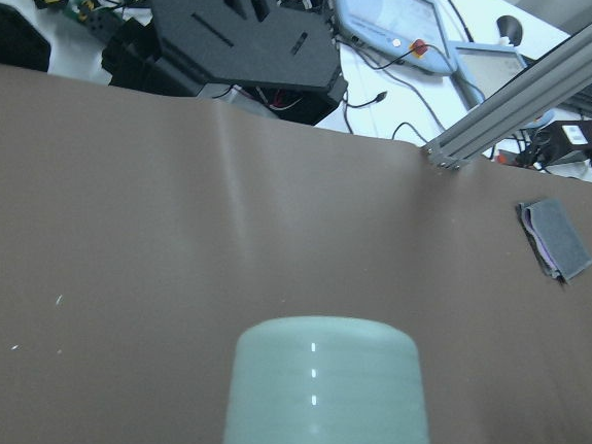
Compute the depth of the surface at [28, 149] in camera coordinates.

about 37.8 cm

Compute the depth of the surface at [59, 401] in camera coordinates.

about 31.7 cm

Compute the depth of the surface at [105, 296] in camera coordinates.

about 36.3 cm

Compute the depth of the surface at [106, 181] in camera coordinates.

about 40.3 cm

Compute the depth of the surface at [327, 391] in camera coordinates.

about 10.5 cm

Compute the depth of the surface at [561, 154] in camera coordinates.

about 108.0 cm

